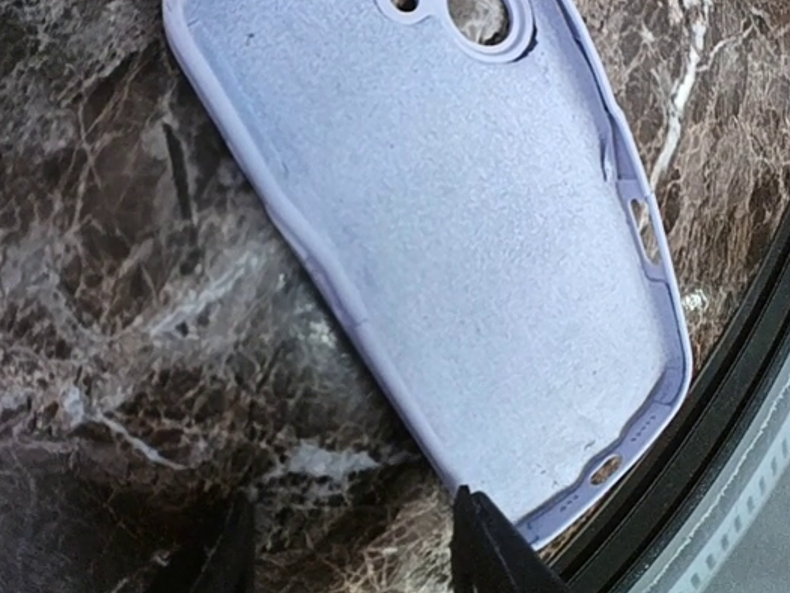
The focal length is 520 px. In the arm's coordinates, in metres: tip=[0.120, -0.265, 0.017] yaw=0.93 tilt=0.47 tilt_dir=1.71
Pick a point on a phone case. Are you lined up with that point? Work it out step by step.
Phone case: at (452, 182)
Where the gripper would land: (338, 496)
Offset right in the picture ≈ 0.023 m
Offset up in the picture ≈ 0.065 m
Picture right, in the arm's axes = (cos(yaw), sin(yaw)) = (cos(0.93), sin(0.93)) = (0.598, 0.802)
Picture up, in the arm's axes = (-sin(yaw), cos(yaw)) = (-0.802, 0.598)
Move = offset right × picture right + offset up × picture up = 0.023 × (0.598, 0.802) + 0.065 × (-0.802, 0.598) = (-0.038, 0.057) m
Goal = tip + move = (0.120, -0.265) + (-0.038, 0.057) = (0.082, -0.208) m
Distance to move = √((-0.038)² + 0.057²) = 0.069 m
Lined up (within 0.02 m)? 0.069 ≥ 0.02, so no
